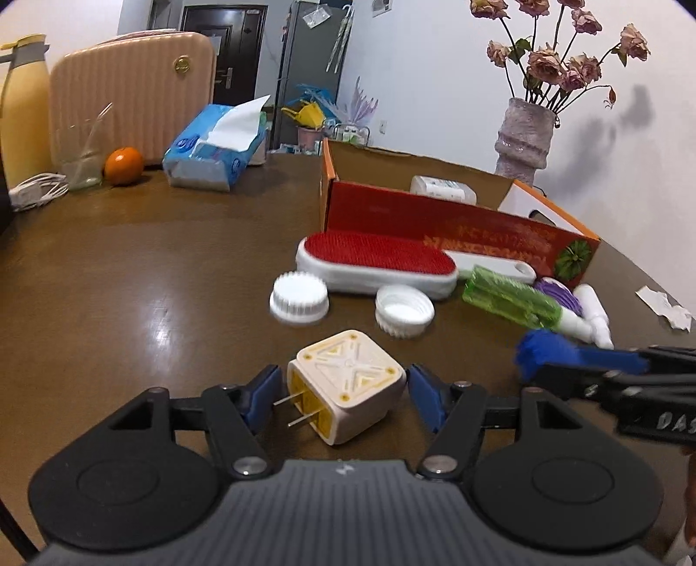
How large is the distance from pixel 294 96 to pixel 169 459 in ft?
10.30

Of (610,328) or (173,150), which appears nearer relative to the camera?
(610,328)

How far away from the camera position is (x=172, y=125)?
1.363 feet

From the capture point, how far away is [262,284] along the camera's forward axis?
0.24 meters

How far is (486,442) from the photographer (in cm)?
15.0

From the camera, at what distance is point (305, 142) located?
2585 millimetres

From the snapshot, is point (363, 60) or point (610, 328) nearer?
point (610, 328)

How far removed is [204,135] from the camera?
367 mm

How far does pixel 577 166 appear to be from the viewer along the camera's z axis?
0.67 meters

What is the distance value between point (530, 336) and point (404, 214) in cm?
14.6

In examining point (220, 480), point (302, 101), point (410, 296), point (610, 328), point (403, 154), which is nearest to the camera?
point (220, 480)

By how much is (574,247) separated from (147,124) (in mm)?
623

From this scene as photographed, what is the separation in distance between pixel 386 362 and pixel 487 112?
123.4 centimetres

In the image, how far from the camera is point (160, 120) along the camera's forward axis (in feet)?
1.32

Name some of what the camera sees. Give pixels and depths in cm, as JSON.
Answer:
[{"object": "pink ribbed suitcase", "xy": [131, 92], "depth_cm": 35.4}, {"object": "blue tissue pack", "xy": [213, 150], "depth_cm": 34.9}, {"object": "brown wooden table", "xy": [131, 270], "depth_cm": 22.8}]

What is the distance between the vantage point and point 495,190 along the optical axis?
0.50 metres

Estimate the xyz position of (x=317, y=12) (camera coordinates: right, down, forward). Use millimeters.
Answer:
(-259, -2522, 2137)

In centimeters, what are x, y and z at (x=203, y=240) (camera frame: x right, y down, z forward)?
(-13.4, -4.8, 28.4)
